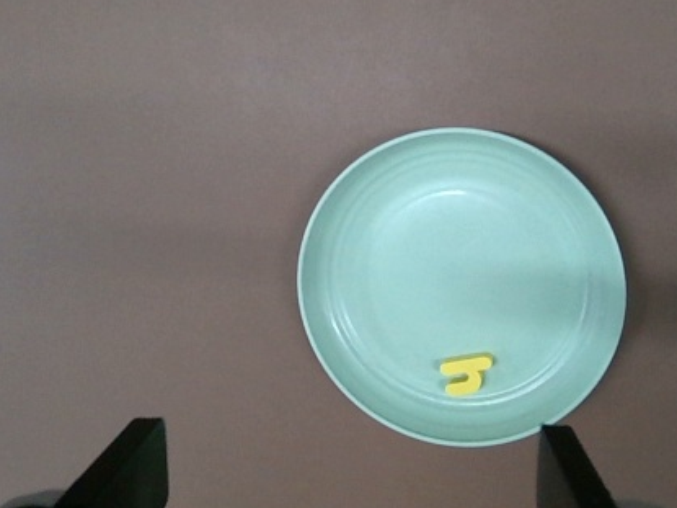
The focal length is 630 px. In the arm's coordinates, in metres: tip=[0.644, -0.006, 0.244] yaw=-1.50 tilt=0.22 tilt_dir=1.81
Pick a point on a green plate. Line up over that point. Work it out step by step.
Green plate: pixel (455, 249)
Going straight down, the gripper lands at: (462, 264)
Offset right in the picture ≈ -0.004 m
Offset up in the picture ≈ 0.010 m
Picture right, in the arm's axes = (cos(yaw), sin(yaw)) = (cos(-1.50), sin(-1.50)) = (0.071, -0.997)
Picture up, in the arm's axes = (-sin(yaw), cos(yaw)) = (0.997, 0.071)
Move = offset right · picture right + offset up · picture up = -0.004 · (0.071, -0.997) + 0.010 · (0.997, 0.071) = (0.010, 0.005) m
New position = tip + move = (0.644, -0.006) + (0.010, 0.005) = (0.654, -0.001) m
Length of the move = √(0.010² + 0.005²) = 0.011 m
Lined up before moving (within 0.02 m)? 0.011 < 0.02, so yes
